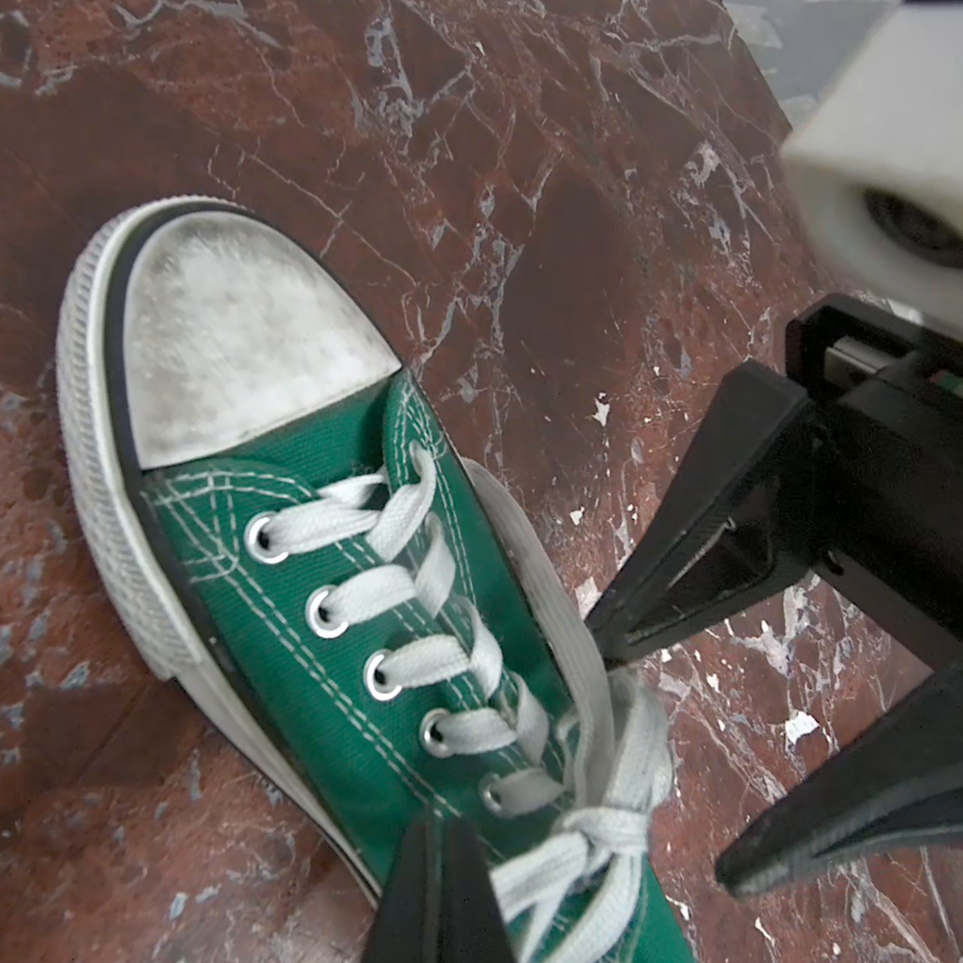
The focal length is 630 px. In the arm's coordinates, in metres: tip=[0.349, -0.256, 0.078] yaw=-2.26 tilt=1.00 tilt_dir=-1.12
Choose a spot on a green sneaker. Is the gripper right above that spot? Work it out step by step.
Green sneaker: pixel (328, 573)
Where the gripper would land: (312, 841)
Gap right in the image ≈ -0.008 m (measured parallel to the ground, though from here the point appears right of the landing spot)
Gap up in the image ≈ 0.047 m
Image right, in the arm's axes = (cos(yaw), sin(yaw)) = (cos(-2.26), sin(-2.26)) = (-0.636, -0.772)
Image up, in the arm's axes = (-sin(yaw), cos(yaw)) = (0.772, -0.636)
Move = gap right × image right + gap up × image up = -0.008 × (-0.636, -0.772) + 0.047 × (0.772, -0.636) = (0.041, -0.024) m
New position = tip + move = (0.349, -0.256) + (0.041, -0.024) = (0.390, -0.280) m
Length of the move = √(0.041² + (-0.024)²) = 0.048 m
Lined up (within 0.02 m)? 0.048 ≥ 0.02, so no
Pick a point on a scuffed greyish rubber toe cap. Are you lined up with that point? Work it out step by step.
Scuffed greyish rubber toe cap: pixel (253, 343)
Where the gripper would land: (312, 841)
Gap right in the image ≈ -0.029 m
Gap up in the image ≈ 0.089 m
Image right, in the arm's axes = (cos(yaw), sin(yaw)) = (cos(-2.26), sin(-2.26)) = (-0.636, -0.772)
Image up, in the arm's axes = (-sin(yaw), cos(yaw)) = (0.772, -0.636)
Move = gap right × image right + gap up × image up = -0.029 × (-0.636, -0.772) + 0.089 × (0.772, -0.636) = (0.087, -0.034) m
New position = tip + move = (0.349, -0.256) + (0.087, -0.034) = (0.436, -0.290) m
Length of the move = √(0.087² + (-0.034)²) = 0.093 m
Lined up (within 0.02 m)? 0.093 ≥ 0.02, so no
